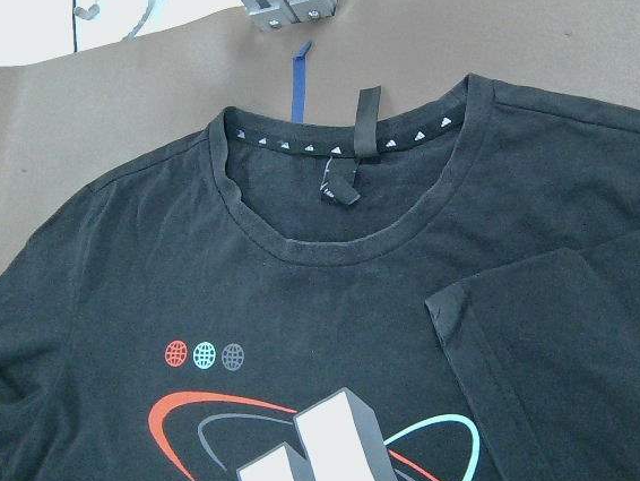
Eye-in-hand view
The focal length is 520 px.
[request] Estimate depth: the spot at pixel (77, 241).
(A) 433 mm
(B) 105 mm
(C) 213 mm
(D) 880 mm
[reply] (A)
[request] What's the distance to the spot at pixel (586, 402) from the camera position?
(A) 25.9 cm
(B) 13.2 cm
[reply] (A)
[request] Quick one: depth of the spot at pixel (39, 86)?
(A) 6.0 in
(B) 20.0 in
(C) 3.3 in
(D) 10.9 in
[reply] (B)
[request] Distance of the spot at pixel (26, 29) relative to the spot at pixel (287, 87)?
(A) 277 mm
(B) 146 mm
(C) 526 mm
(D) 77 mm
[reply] (C)
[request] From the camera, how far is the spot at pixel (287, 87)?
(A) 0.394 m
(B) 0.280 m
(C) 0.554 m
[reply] (A)
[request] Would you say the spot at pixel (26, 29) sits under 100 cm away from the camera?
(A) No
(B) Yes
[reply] (B)
